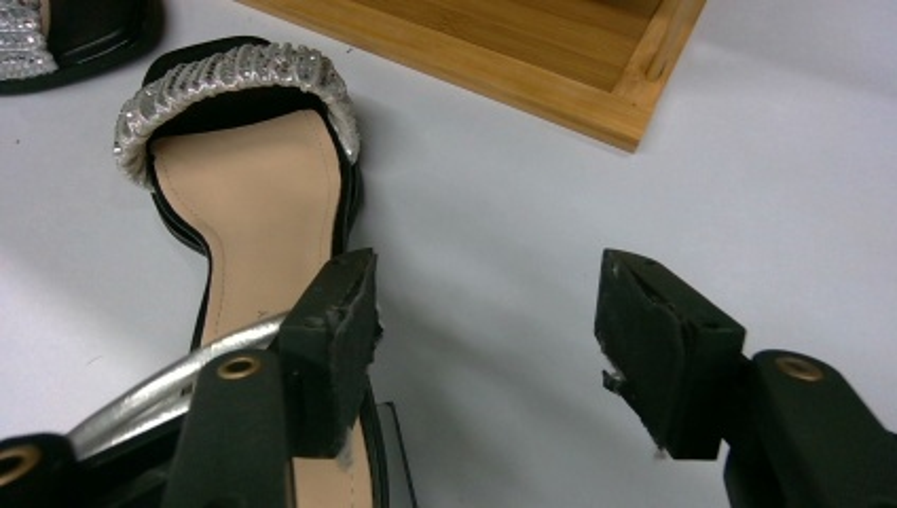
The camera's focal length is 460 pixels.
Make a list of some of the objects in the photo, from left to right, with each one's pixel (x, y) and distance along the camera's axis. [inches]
1. black sandal: [246, 151], 7.8 in
2. wooden tray: [595, 68], 8.7 in

